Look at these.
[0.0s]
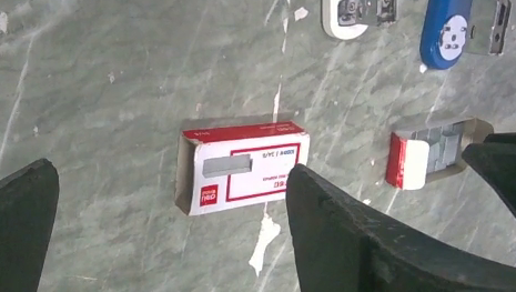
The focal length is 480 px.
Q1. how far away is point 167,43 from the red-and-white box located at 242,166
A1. 0.070 m

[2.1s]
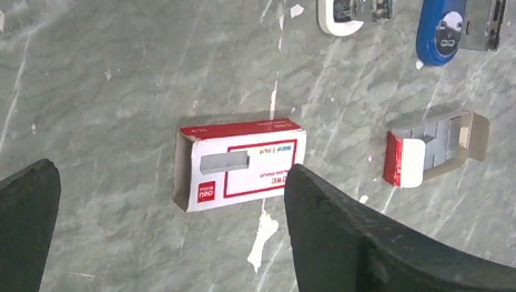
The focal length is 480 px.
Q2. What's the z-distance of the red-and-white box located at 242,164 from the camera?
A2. 0.239 m

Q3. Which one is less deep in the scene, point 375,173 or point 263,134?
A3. Point 263,134

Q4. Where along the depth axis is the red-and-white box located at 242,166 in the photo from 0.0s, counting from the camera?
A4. 0.237 m

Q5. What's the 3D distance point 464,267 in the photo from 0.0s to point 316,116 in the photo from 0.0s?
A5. 0.205 m

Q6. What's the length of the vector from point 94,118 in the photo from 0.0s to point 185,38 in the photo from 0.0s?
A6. 0.055 m

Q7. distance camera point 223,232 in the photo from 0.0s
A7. 0.265 m

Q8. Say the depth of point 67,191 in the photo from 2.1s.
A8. 0.205 m

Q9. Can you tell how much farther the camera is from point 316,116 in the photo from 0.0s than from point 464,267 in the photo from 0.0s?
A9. 0.201 m

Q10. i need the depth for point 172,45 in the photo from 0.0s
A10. 0.210 m

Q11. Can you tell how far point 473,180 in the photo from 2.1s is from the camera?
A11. 0.409 m

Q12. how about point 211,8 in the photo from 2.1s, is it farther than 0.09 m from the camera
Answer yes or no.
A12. Yes

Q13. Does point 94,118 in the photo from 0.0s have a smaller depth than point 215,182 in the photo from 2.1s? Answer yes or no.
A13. Yes

